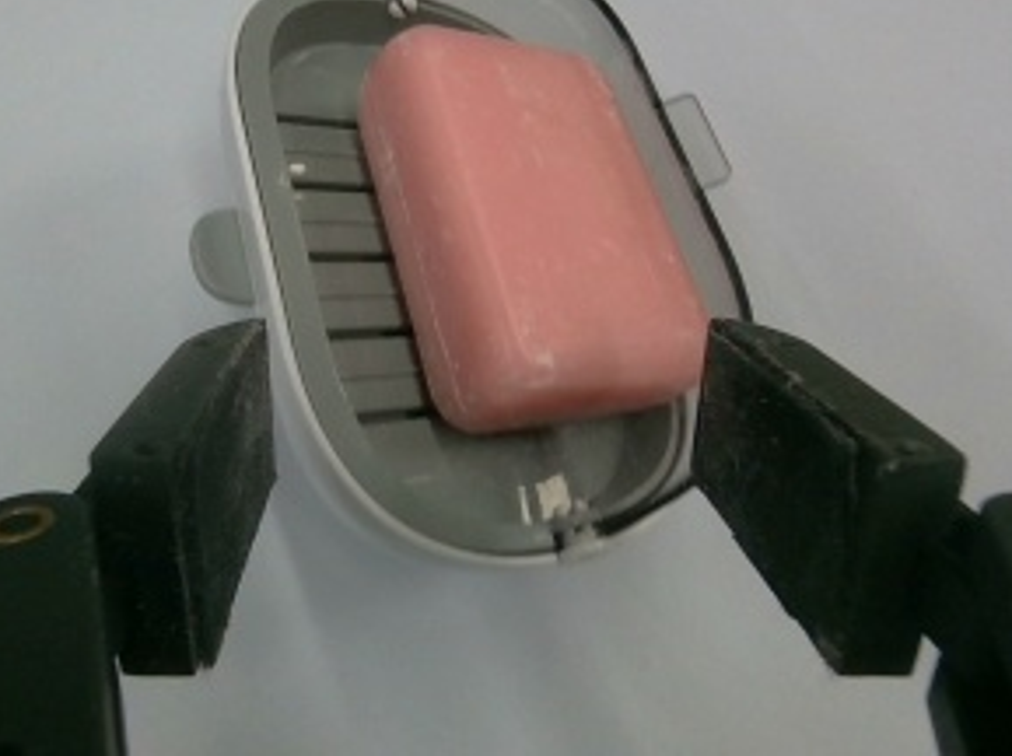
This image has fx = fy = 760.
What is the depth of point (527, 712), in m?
0.159
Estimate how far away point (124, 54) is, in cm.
22.5
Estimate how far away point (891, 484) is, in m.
0.067
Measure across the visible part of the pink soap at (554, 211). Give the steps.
True size: about 5.0 cm
Opposite edges: (396, 253), (650, 186)
Size in the image = sqrt((650 - 396)^2 + (253 - 186)^2) = 263 px
